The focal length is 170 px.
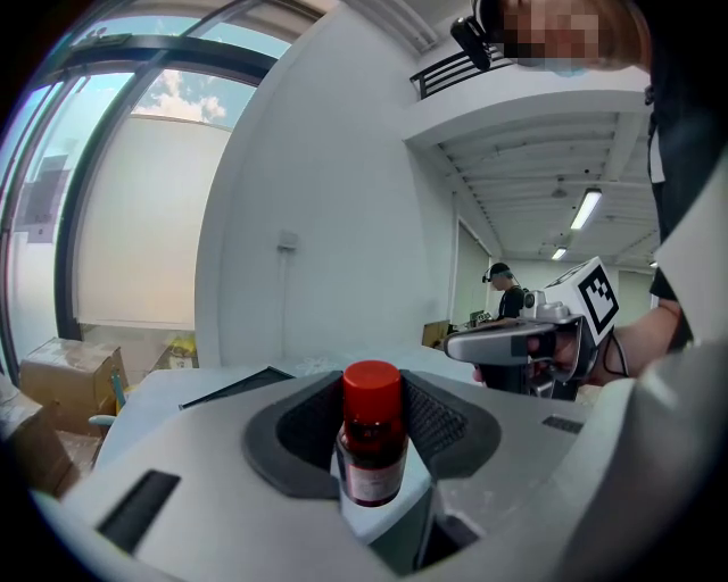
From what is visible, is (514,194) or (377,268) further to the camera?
(514,194)

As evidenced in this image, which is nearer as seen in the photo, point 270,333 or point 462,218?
point 270,333

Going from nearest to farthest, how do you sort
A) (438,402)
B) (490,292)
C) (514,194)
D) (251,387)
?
(438,402), (251,387), (514,194), (490,292)

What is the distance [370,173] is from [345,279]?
2.453 feet

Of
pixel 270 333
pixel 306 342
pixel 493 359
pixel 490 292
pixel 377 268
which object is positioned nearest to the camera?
pixel 493 359

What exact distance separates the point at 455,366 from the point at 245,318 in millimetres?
926

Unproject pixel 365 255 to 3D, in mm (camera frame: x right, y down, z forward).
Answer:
(-3, -215, 1065)

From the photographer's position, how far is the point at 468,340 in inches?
5.73

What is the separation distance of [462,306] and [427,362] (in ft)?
8.75

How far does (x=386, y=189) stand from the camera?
114.5cm

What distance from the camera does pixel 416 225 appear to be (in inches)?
56.65

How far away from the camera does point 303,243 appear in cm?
79.1

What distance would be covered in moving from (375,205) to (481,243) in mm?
3643

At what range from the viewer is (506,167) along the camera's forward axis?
1489 millimetres

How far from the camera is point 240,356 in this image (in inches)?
24.44

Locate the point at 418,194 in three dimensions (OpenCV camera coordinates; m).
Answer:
(0.479, -0.873, 1.433)

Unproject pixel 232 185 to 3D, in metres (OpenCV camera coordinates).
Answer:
(-0.548, -0.426, 0.535)

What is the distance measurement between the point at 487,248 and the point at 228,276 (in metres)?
5.07

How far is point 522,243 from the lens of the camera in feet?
12.16

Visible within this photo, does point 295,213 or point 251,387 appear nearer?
point 251,387

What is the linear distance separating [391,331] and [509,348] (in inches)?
47.98

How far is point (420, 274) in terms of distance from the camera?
152.6 cm

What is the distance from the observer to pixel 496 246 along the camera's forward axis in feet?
13.63
